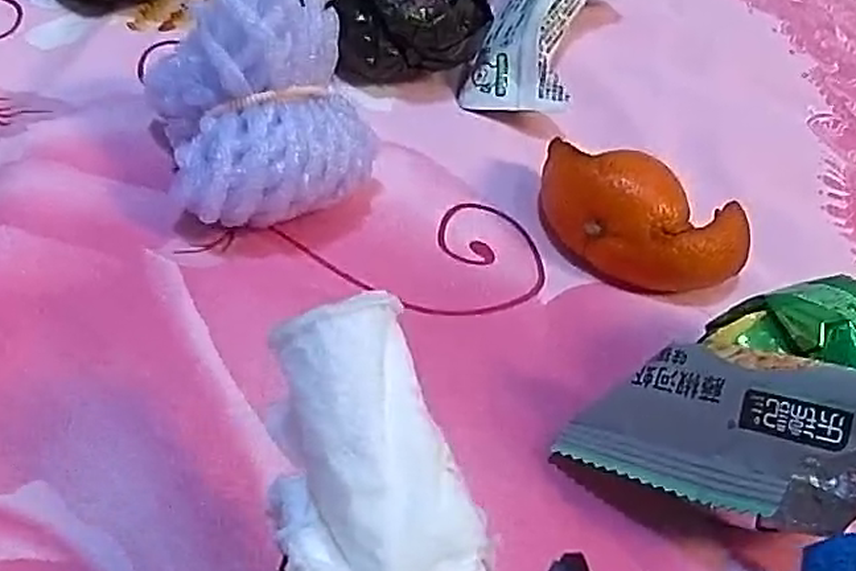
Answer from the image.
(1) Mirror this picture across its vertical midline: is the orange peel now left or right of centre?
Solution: left
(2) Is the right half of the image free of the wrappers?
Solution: no
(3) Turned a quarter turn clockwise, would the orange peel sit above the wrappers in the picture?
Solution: yes
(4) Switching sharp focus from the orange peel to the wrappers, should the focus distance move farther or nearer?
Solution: nearer
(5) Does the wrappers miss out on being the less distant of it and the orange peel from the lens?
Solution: no
